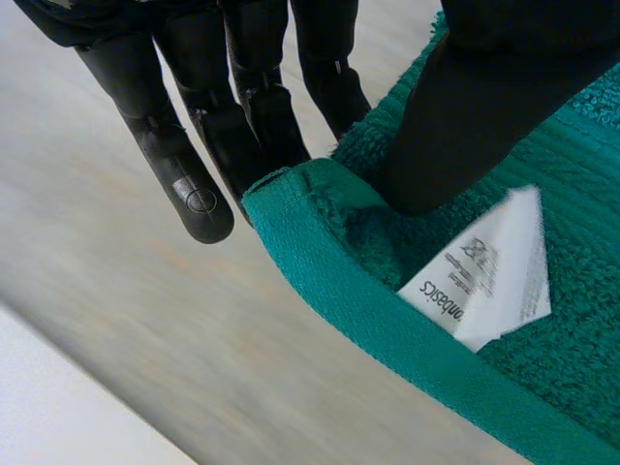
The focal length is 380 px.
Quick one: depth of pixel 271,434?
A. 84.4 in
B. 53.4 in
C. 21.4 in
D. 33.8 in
C
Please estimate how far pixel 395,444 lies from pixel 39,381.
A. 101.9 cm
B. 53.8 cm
B
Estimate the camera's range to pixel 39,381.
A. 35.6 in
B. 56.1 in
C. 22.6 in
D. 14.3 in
C
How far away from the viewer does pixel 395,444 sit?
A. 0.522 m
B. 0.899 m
A
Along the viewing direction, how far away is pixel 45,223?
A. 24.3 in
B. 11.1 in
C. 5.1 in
A
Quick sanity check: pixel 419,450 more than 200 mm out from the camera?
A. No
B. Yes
B
